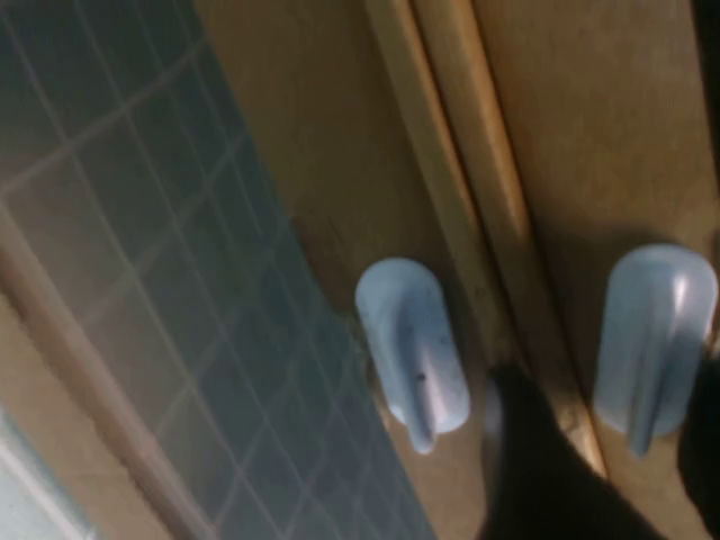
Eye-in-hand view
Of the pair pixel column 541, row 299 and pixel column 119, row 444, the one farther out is pixel column 119, row 444.
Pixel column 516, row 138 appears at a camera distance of 9 centimetres.
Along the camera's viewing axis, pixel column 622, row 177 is 9 centimetres out.
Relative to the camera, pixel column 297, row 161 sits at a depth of 11 centimetres.
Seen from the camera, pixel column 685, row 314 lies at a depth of 10 centimetres.
